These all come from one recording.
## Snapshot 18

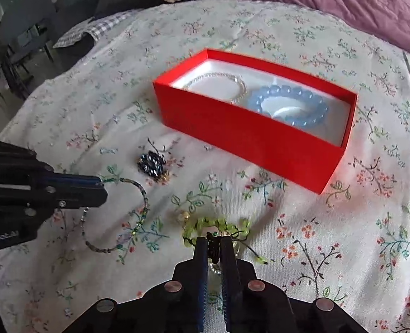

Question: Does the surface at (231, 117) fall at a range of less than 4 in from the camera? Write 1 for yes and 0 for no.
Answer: 0

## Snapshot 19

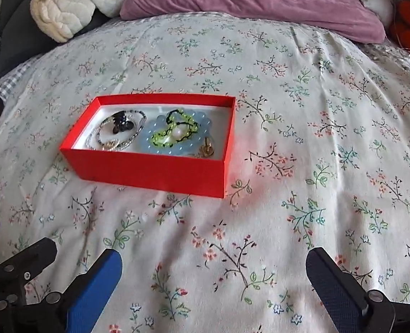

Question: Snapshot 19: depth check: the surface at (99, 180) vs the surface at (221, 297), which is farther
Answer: surface at (99, 180)

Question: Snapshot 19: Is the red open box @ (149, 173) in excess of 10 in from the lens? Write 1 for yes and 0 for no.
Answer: 0

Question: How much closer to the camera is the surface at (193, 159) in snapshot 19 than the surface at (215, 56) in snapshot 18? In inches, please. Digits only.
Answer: 2.5

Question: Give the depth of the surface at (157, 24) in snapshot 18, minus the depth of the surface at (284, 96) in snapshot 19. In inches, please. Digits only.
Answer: 7.0

